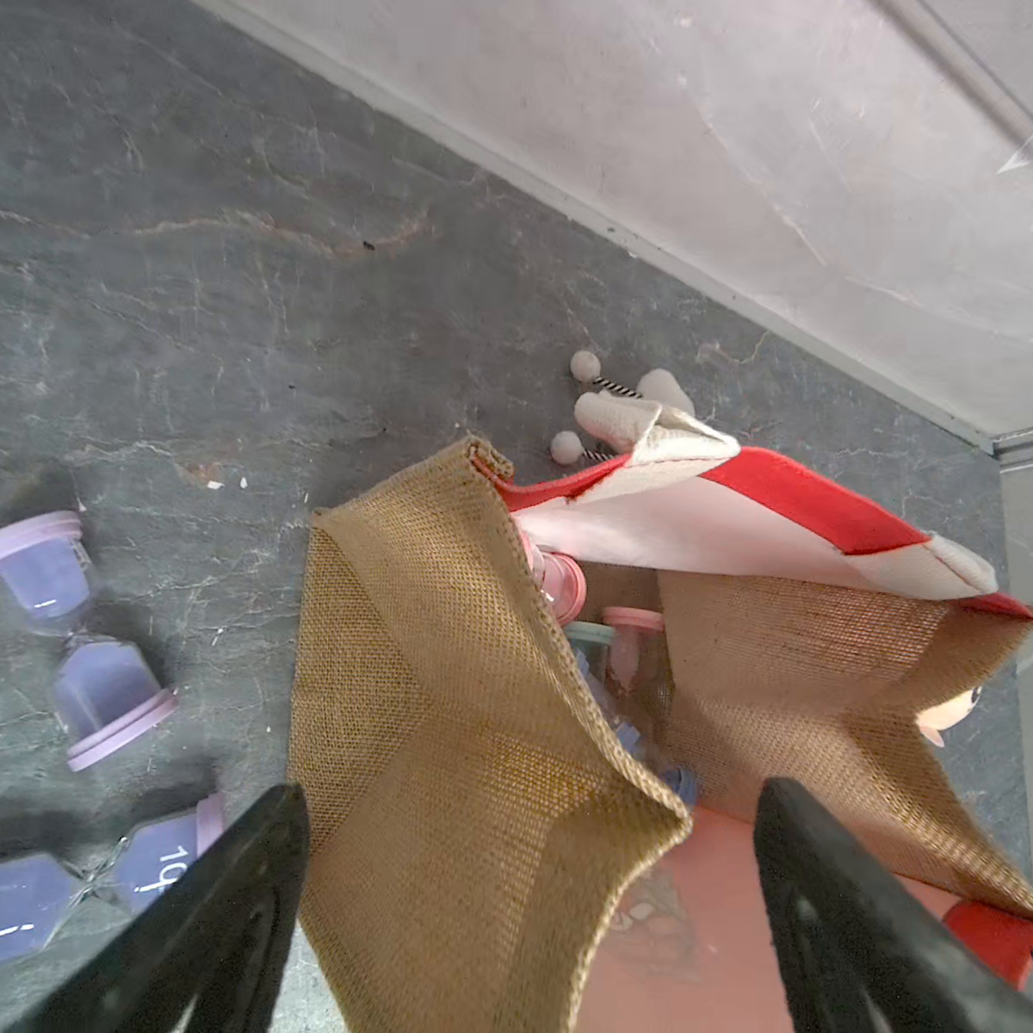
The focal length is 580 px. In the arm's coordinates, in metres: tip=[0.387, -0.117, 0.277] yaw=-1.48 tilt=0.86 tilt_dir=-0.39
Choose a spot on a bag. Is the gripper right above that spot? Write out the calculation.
Bag: pixel (491, 819)
Where the gripper would land: (316, 717)
Gap right in the image ~ 0.028 m
Gap up in the image ~ -0.019 m
Image right, in the arm's axes = (cos(yaw), sin(yaw)) = (cos(-1.48), sin(-1.48)) = (0.091, -0.996)
Image up, in the arm's axes = (-sin(yaw), cos(yaw)) = (0.996, 0.091)
Move = gap right * image right + gap up * image up = 0.028 * (0.091, -0.996) + (-0.019) * (0.996, 0.091) = (-0.016, -0.030) m
Goal = tip + move = (0.387, -0.117) + (-0.016, -0.030) = (0.371, -0.147) m
Distance to move = sqrt((-0.016)**2 + (-0.030)**2) = 0.034 m
Lined up (within 0.02 m)? 0.034 >= 0.02, so no
